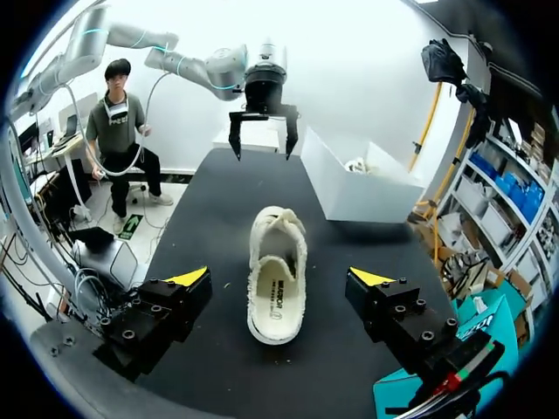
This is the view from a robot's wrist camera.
Is the point at (134,195) or is the point at (207,65) the farther one from the camera? Tell me briefly. Answer: I think the point at (134,195).
Is the point at (391,294) or is the point at (210,109) the farther one from the camera? Tell me briefly. Answer: I think the point at (210,109).
Is the point at (174,249) or is the point at (343,73) the farther one from the camera? Tell me briefly. Answer: I think the point at (343,73).
Depth estimate for the point at (235,65), please. A rough figure will do. Tell me briefly. Answer: 33 cm.
